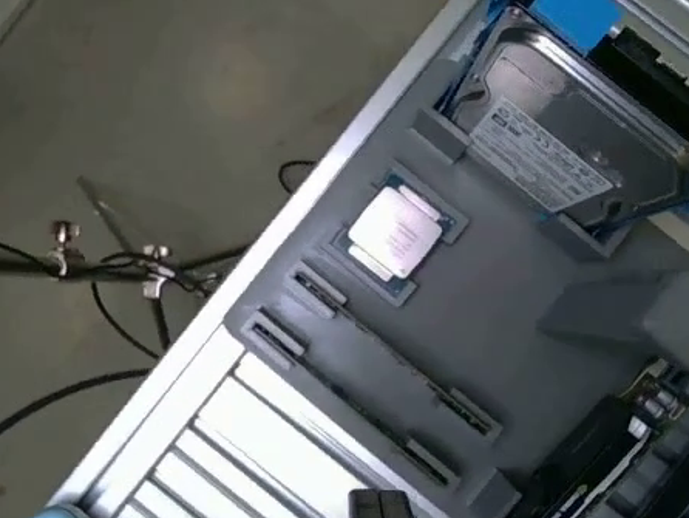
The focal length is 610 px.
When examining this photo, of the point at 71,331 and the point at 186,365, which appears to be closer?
the point at 186,365

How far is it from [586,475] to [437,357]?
0.338 ft

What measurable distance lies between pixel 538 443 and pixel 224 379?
0.186m

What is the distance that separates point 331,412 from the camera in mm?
348

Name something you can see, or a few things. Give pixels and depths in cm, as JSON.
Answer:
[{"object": "blue plastic caddy", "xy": [576, 10], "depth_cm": 20.8}, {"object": "flat grey parts tray", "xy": [564, 361], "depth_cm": 35.1}, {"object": "square silver processor", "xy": [397, 231], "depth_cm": 34.3}]

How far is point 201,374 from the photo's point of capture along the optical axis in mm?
358

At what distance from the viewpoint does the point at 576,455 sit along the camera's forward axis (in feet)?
0.962

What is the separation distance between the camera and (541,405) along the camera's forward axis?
348mm

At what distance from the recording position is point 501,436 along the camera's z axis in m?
0.347

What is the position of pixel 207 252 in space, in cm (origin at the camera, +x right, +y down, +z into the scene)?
(-27.2, -1.2, 120.5)

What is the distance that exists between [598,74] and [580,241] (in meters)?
0.131

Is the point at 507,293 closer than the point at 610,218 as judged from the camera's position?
No

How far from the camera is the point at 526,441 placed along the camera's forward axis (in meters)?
0.346

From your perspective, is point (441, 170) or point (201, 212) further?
point (201, 212)

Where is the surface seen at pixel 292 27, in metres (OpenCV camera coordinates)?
(-0.106, -0.474, 1.252)

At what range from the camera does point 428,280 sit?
354 mm

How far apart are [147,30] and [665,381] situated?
1236mm

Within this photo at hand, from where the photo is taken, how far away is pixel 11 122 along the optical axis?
1.236 m
